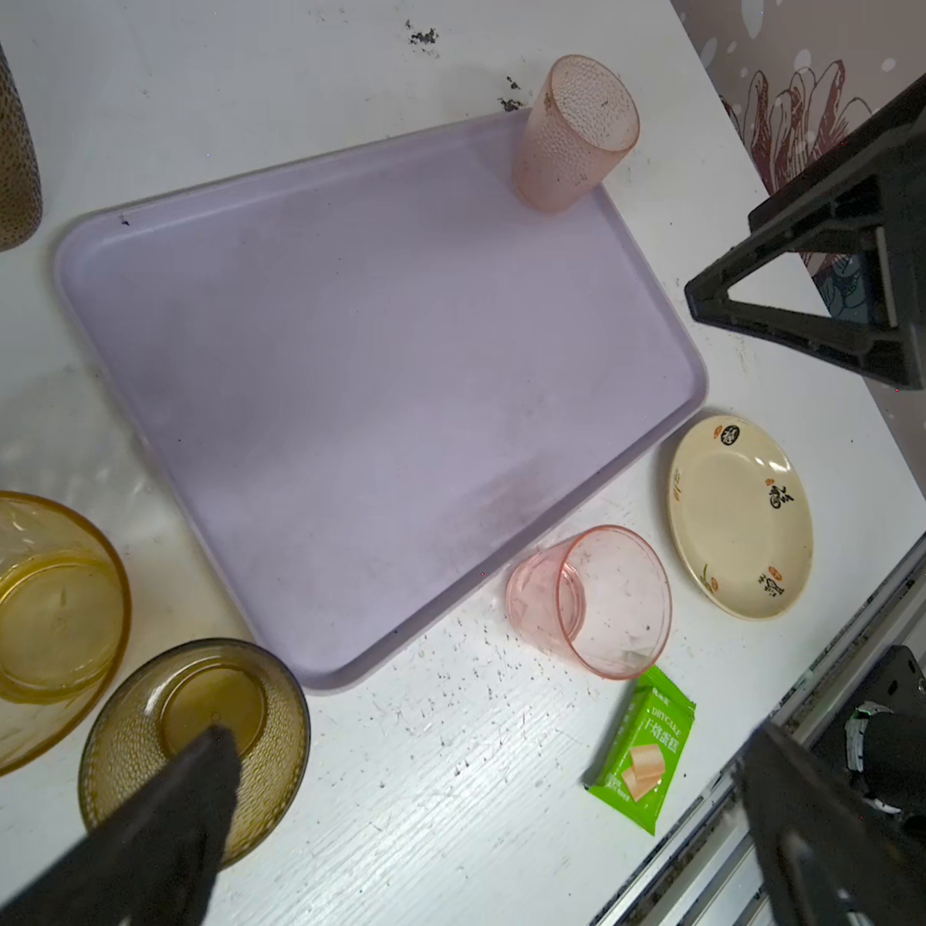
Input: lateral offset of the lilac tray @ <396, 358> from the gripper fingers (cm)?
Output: left 5.6 centimeters
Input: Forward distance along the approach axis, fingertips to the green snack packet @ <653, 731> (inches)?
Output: 6.3 inches
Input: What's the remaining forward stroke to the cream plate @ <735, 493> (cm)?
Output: 30.6 centimeters
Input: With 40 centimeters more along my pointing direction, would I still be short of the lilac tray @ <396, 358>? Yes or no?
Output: no
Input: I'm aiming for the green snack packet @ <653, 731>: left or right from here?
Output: right
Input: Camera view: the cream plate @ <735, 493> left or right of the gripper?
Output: right
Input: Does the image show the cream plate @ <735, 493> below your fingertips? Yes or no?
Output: no
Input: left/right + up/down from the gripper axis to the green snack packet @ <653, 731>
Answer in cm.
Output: right 10.8 centimeters, down 21.1 centimeters
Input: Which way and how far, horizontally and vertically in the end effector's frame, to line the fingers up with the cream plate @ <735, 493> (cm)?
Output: right 20.7 centimeters, down 13.4 centimeters
